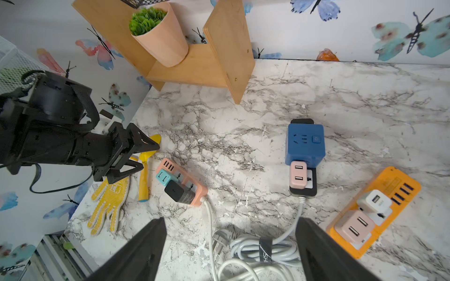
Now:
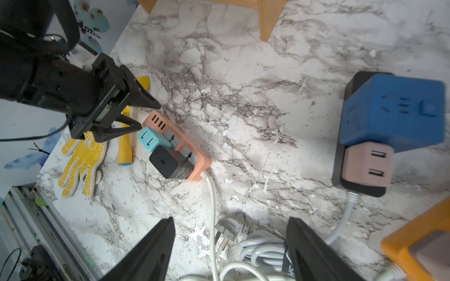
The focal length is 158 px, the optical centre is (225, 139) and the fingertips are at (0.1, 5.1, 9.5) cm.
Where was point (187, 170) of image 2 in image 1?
[190, 196]
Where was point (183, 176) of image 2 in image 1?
[188, 201]
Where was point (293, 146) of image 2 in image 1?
[262, 171]
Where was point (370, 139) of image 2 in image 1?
[295, 159]
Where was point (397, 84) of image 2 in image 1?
[300, 127]
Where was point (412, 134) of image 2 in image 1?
[310, 154]
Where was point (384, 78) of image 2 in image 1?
[294, 125]
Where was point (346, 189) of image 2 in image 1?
[295, 194]
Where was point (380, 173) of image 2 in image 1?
[301, 178]
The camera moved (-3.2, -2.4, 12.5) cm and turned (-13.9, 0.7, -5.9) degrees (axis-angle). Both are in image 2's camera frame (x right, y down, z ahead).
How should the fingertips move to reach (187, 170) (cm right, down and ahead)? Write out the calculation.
Same point in image 1: (190, 196)
Lens distortion: small, but non-square pixels can throw off triangulation
Depth: about 25.0 cm
Right of the camera: about -6.1 cm
Down from the camera: about 4.6 cm
From the fingertips = (right, down, depth) - fingertips = (-6.1, 4.6, 25.0) - (0.1, 5.1, 9.5) = (-6.2, -0.5, 15.5) cm
Would the fingertips close on that exact spot? no
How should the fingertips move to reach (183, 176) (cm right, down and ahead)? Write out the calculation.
Same point in image 1: (188, 201)
Lens distortion: small, but non-square pixels can throw off triangulation
Depth: about 25.1 cm
Right of the camera: about -6.7 cm
Down from the camera: about 5.5 cm
From the fingertips = (right, down, depth) - fingertips = (-6.7, 5.5, 25.1) - (0.1, 5.1, 9.5) = (-6.8, 0.4, 15.6) cm
Would the fingertips close on that exact spot? no
